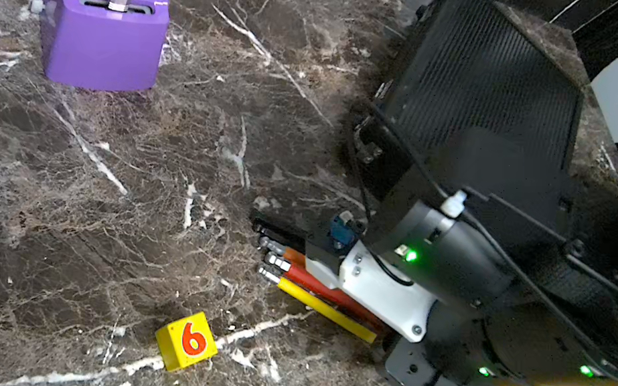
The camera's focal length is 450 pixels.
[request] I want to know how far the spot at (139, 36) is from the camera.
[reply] 32.6 centimetres
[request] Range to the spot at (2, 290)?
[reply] 23.9 centimetres
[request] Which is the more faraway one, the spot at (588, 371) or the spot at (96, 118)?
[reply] the spot at (96, 118)
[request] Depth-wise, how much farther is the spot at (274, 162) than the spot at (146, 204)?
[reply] 9.3 centimetres
